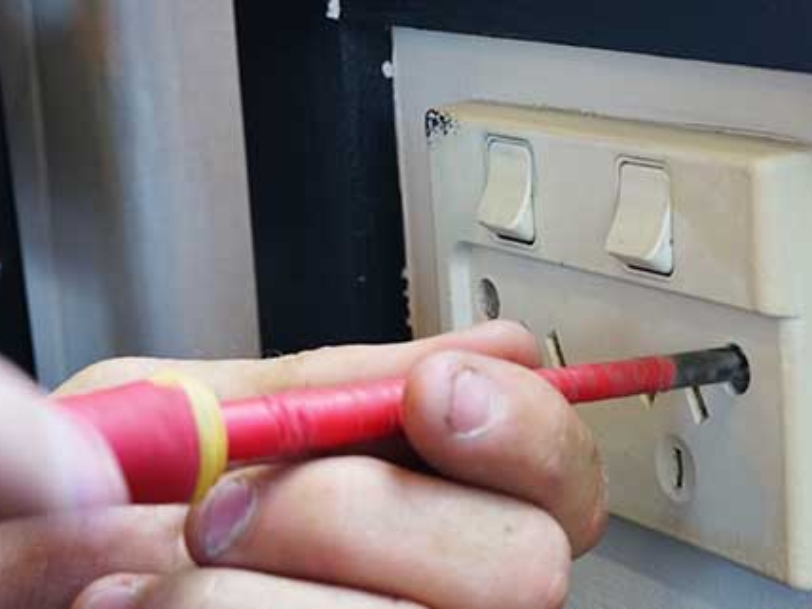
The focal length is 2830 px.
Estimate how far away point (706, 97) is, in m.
0.60
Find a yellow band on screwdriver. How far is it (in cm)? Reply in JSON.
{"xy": [203, 427], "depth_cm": 48.9}
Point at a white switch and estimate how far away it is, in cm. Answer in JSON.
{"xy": [644, 221], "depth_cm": 59.7}
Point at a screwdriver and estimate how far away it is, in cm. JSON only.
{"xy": [300, 420], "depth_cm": 51.7}
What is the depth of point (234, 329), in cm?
77.1
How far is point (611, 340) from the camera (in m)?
0.63
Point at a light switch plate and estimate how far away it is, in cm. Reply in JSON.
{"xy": [704, 300], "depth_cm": 59.4}
